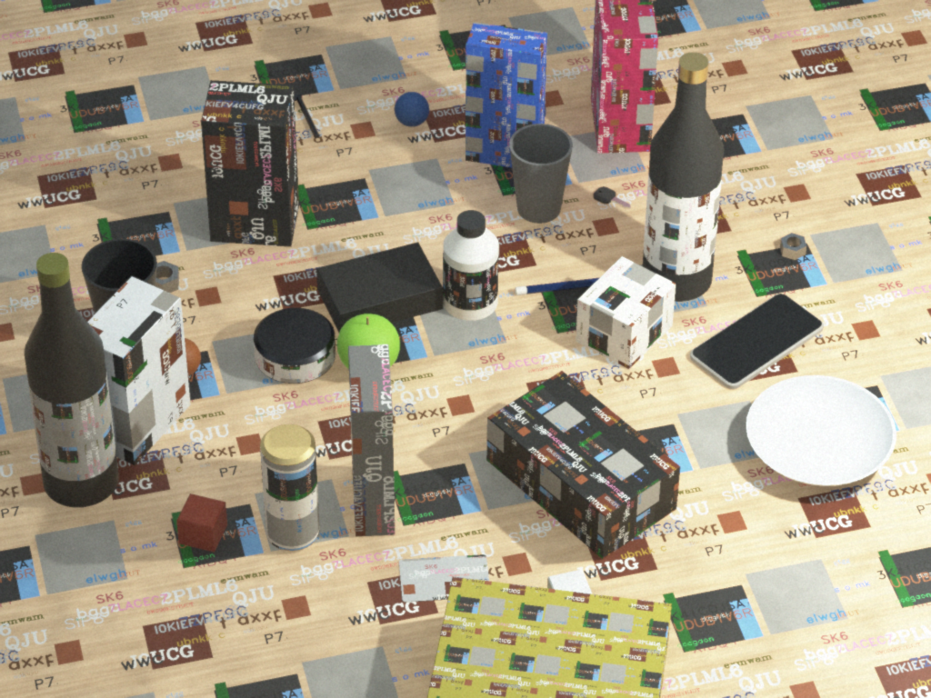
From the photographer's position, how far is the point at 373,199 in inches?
127.98

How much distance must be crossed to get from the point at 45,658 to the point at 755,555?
0.698 m

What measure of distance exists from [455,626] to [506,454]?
24.7 centimetres

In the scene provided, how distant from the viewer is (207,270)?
3170mm

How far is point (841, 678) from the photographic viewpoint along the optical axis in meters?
2.784

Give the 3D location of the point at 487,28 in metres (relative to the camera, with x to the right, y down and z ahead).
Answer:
(0.024, -0.348, 3.193)

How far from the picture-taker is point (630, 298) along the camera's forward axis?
3052 mm

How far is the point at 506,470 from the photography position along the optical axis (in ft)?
9.688

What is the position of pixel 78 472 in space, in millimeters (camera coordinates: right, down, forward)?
(-381, 121, 2893)

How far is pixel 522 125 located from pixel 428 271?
0.226 meters

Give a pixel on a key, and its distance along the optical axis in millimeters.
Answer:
[608, 197], 3250 millimeters

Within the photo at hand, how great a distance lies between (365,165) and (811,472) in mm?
654

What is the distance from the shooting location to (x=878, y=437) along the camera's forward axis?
2.983 metres

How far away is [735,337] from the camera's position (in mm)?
3091

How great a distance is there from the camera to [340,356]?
9.974 ft

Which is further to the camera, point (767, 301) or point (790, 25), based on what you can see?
point (790, 25)

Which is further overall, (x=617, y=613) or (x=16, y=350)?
(x=16, y=350)

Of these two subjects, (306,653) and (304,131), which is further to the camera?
(304,131)
